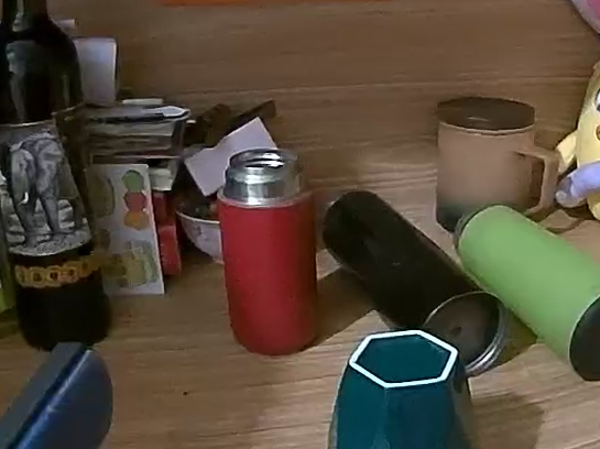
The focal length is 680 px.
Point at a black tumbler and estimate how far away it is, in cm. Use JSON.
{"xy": [395, 262], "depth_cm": 44.5}
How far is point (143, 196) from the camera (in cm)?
47.8
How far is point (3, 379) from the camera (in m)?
0.372
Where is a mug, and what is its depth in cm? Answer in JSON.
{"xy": [488, 153], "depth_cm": 58.0}
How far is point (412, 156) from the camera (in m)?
0.663
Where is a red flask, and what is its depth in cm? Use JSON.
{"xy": [268, 207], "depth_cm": 39.9}
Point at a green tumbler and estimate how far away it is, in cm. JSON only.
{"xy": [567, 297], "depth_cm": 39.8}
